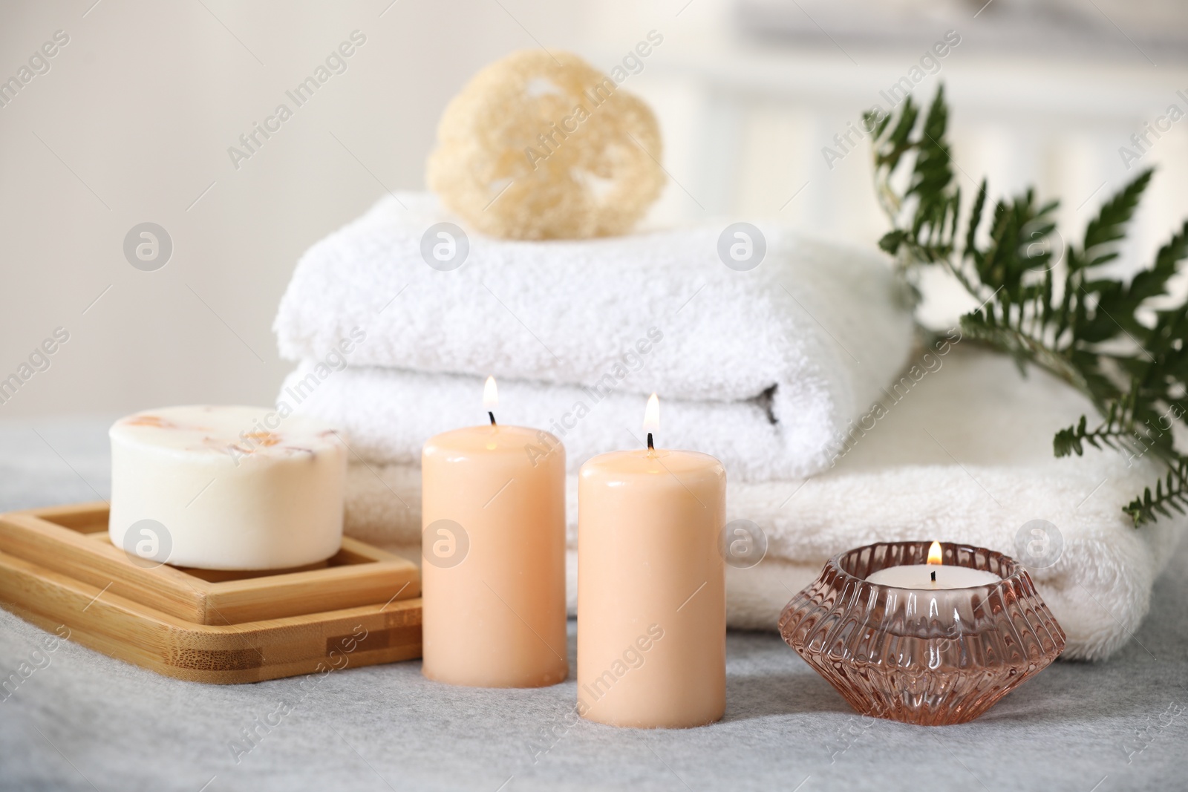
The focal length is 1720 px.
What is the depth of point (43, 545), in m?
0.62
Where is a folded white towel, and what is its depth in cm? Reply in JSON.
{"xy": [617, 317], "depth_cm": 63.5}
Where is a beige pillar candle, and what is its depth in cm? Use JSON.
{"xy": [651, 587], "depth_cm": 55.2}
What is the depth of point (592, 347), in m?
0.64
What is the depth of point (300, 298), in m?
0.66
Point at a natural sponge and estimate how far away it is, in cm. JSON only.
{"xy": [546, 150], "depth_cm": 69.4}
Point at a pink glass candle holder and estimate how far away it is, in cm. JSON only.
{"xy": [922, 635], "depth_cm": 54.6}
